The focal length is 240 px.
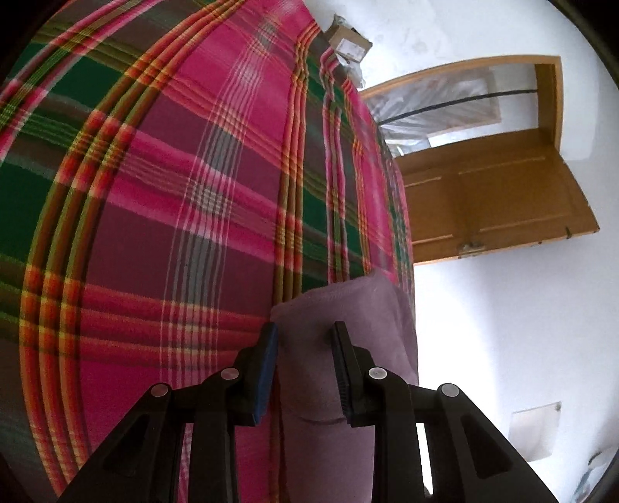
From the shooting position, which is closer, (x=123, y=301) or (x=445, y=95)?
(x=123, y=301)

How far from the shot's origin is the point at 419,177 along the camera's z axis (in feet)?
5.323

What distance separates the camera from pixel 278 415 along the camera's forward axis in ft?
0.448

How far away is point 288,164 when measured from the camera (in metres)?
0.188

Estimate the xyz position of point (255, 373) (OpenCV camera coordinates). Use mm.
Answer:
(-20, 40, 82)

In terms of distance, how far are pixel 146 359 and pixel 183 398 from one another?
3.2cm

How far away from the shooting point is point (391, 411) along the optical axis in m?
0.060

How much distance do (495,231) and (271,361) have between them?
1564mm

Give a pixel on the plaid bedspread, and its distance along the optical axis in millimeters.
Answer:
[155, 194], 96 millimeters

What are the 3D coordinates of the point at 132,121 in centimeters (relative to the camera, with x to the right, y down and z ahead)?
(-9.2, -7.6, 8.2)

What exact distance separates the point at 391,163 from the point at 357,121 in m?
0.194

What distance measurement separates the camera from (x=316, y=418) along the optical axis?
120mm

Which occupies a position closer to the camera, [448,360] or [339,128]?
[339,128]

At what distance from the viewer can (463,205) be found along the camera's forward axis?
1.316 meters

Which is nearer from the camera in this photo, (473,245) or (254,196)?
(254,196)

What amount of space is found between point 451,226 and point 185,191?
1582mm

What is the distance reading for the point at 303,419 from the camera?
0.123 meters

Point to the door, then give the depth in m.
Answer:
(495, 194), 1.183 m

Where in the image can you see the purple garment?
[344,310]

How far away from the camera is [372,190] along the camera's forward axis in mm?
360
